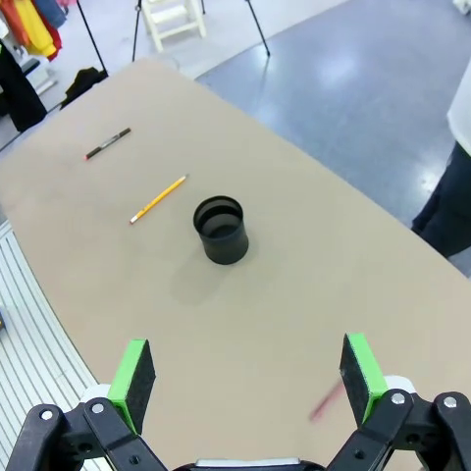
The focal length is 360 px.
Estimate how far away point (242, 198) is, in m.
0.699
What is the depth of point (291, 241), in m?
0.644
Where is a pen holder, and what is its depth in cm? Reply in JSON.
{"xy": [218, 216], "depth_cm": 61.1}
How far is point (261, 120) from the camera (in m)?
2.125
